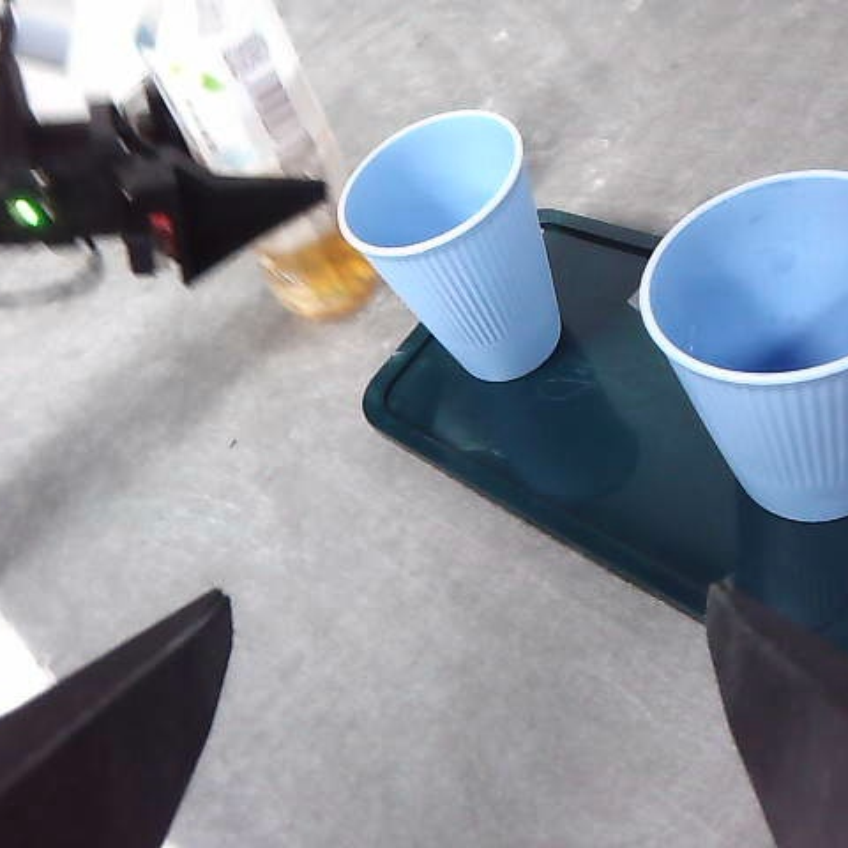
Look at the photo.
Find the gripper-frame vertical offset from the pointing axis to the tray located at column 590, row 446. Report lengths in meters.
down 0.067 meters

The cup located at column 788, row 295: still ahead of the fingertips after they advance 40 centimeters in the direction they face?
no

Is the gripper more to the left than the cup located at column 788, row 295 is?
yes

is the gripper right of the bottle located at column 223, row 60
yes

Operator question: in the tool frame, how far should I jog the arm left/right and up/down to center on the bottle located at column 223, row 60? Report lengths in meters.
left 0.106 meters, then up 0.092 meters

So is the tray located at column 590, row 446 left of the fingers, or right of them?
right

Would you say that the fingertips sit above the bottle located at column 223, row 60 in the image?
no

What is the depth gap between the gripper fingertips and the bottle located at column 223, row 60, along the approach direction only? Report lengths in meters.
0.277 meters

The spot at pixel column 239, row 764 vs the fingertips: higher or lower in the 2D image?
lower

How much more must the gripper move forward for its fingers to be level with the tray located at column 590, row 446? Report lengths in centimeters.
22.5 centimeters

